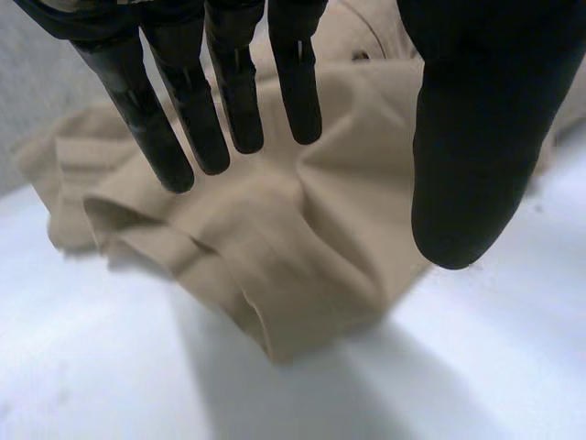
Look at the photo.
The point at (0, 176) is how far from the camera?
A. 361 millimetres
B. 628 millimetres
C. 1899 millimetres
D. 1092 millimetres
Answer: B.
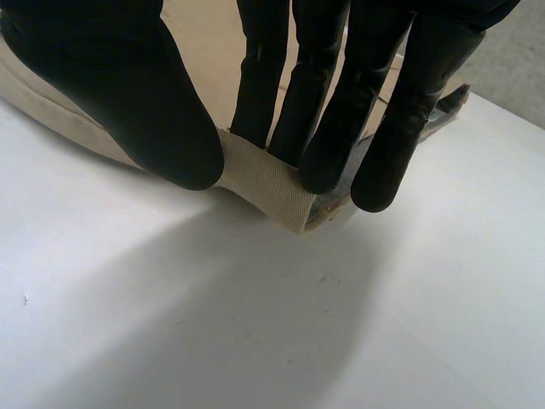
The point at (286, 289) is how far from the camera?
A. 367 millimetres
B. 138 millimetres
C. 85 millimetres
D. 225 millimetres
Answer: B.
